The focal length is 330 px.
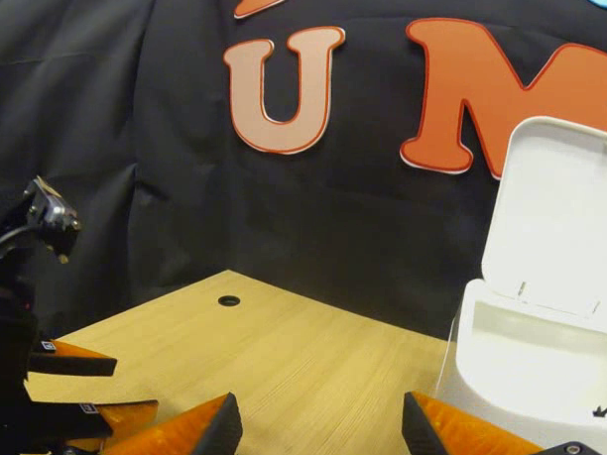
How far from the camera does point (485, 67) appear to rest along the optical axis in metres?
0.368

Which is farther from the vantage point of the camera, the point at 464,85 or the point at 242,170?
the point at 242,170

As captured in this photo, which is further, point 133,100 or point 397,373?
point 133,100

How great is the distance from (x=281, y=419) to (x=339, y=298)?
33.5 cm

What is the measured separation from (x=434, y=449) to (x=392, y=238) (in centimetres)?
48.4

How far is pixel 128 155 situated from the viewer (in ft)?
2.199

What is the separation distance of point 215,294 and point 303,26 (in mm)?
696

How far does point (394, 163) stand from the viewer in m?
0.504

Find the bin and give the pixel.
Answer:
(564, 385)

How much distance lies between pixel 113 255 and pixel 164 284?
163 millimetres

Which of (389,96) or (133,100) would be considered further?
(133,100)

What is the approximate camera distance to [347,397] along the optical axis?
1.313 feet

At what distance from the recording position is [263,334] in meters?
0.572

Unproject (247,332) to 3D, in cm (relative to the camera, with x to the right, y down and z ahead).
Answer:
(-11.1, 22.9, 57.7)

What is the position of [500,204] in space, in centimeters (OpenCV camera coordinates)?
(17.1, -2.8, 23.9)

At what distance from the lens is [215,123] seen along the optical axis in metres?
0.698

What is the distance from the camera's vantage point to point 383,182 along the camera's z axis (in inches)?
20.65

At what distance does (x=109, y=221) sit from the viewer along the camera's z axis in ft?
2.197
